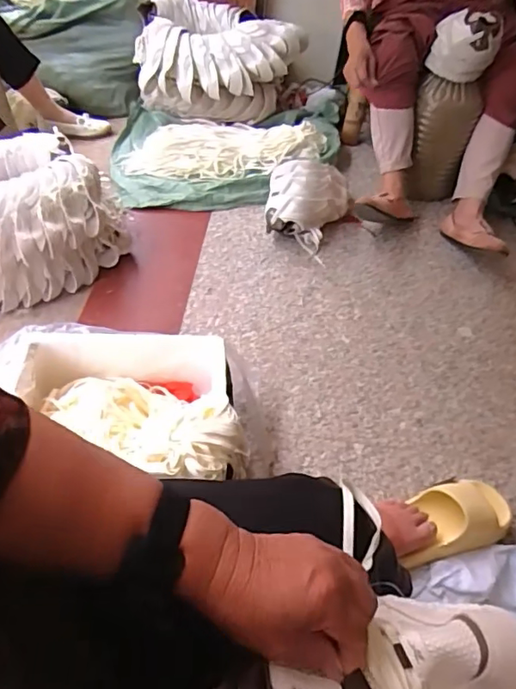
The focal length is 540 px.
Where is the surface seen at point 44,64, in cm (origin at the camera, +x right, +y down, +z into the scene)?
(-75.2, -98.4, 180.5)

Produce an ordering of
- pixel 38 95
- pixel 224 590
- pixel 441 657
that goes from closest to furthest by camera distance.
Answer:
pixel 224 590, pixel 441 657, pixel 38 95

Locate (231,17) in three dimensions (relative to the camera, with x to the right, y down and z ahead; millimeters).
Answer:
(-84, -1039, 1619)

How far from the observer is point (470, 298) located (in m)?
1.278

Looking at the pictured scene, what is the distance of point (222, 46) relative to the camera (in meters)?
1.574

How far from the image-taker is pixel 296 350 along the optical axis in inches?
44.93

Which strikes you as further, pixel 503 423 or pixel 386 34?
pixel 386 34

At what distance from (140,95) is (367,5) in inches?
31.07

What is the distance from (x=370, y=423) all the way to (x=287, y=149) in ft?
2.943

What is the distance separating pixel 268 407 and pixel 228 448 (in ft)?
0.864

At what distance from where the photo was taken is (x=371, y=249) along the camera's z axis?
4.523 feet

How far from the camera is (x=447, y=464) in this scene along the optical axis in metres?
0.999

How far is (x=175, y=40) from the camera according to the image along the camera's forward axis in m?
1.606

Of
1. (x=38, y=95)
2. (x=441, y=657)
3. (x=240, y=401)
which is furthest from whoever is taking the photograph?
(x=38, y=95)

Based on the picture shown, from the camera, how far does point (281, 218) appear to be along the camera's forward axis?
1.290m

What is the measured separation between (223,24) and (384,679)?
178.7 cm

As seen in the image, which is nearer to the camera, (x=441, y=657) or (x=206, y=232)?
(x=441, y=657)

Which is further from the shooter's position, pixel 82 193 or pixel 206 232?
pixel 206 232

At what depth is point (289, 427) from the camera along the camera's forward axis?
1020mm

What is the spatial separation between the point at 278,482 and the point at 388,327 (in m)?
0.756

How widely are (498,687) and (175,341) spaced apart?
2.144 feet

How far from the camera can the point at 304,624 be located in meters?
0.347

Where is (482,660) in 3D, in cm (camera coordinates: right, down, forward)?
(15.4, 21.5, 38.8)
